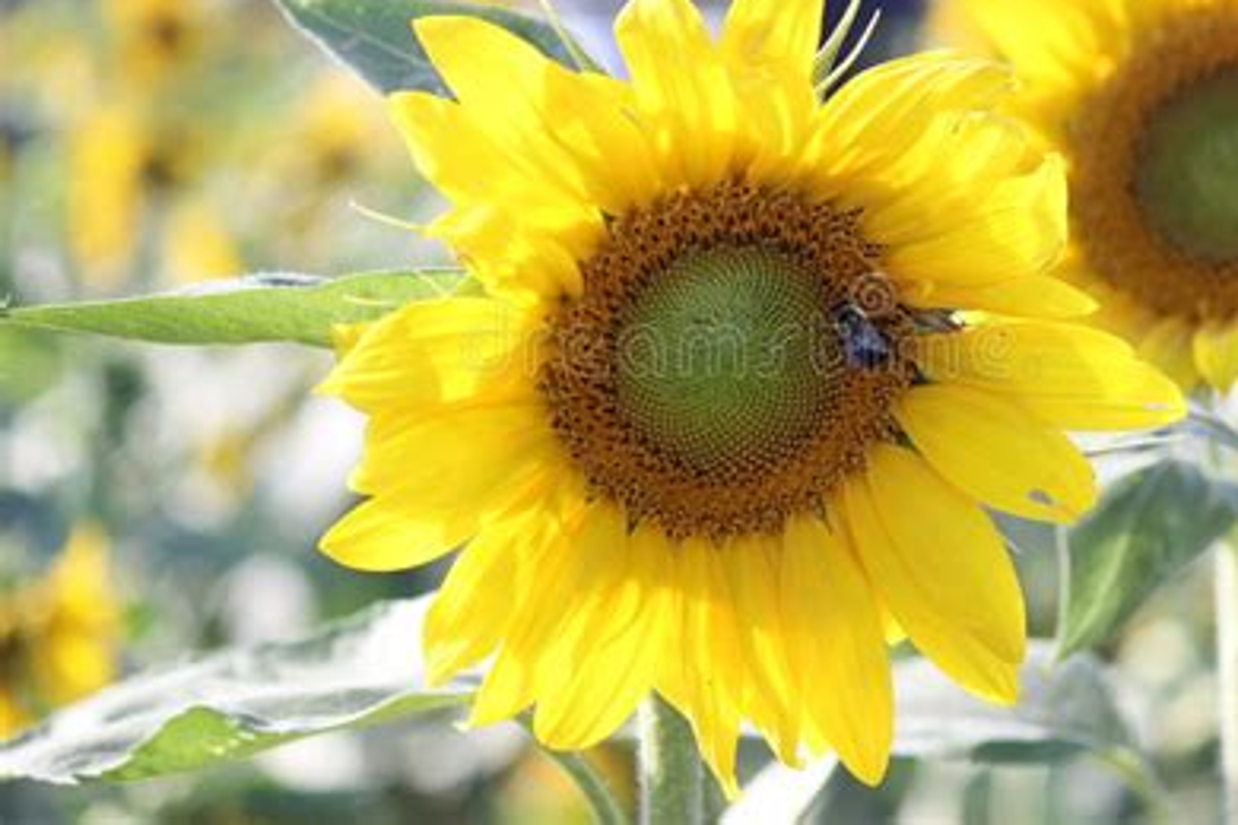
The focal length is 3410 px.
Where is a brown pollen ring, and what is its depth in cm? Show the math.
Position in the image: (772, 439)
Edge pixels: (626, 512), (826, 207)
Size in pixels = sqrt((826 - 626)^2 + (512 - 207)^2) = 365 px
Physical size ≈ 6.6 cm
Depth = focal length * physical size / size in pixels = 3410 * 6.6 / 365 = 61.7 cm
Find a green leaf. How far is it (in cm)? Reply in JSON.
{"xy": [388, 26], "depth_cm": 63.0}
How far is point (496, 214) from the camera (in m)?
0.571
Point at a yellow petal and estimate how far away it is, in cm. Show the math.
Position in the image: (836, 648)
Edge pixels: (804, 518), (874, 785)
Size in pixels = sqrt((874 - 804)^2 + (785 - 518)^2) = 276 px
Physical size ≈ 4.9 cm
Depth = focal length * physical size / size in pixels = 3410 * 4.9 / 276 = 60.5 cm
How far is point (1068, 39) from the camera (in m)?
0.747
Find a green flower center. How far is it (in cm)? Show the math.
Position in the image: (728, 356)
Edge pixels: (649, 439), (811, 271)
Size in pixels = sqrt((811 - 649)^2 + (439 - 271)^2) = 233 px
Physical size ≈ 4.3 cm
Depth = focal length * physical size / size in pixels = 3410 * 4.3 / 233 = 62.9 cm
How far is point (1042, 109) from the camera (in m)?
0.747
